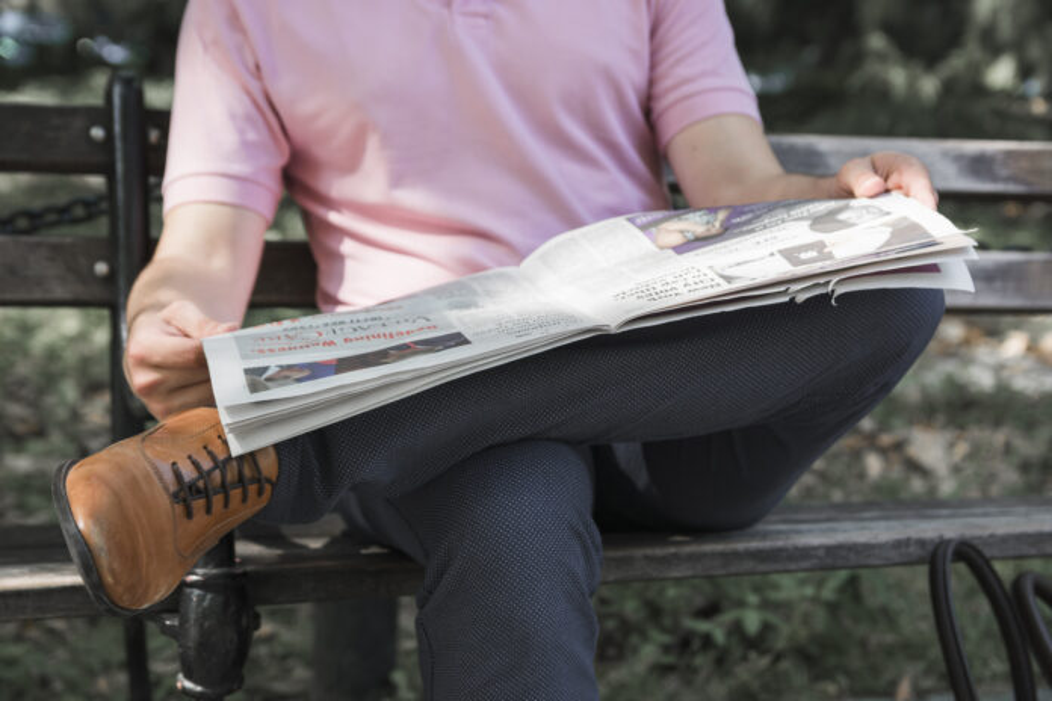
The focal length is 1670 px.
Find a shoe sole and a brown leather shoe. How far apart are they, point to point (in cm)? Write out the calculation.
Shoe sole: at (82, 547), depth: about 127.2 cm
Brown leather shoe: at (156, 506), depth: about 129.8 cm
Difference across the image: about 5.8 cm
Depth difference = 129.8 - 127.2 = 2.6 cm
Total distance = sqrt(difference across the image^2 + depth difference^2) = sqrt(5.8^2 + 2.6^2) = 6.4 cm
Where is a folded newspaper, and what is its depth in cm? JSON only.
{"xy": [573, 304], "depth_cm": 147.3}
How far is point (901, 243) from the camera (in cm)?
138.0
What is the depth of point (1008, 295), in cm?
214.2
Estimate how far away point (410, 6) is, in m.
1.735
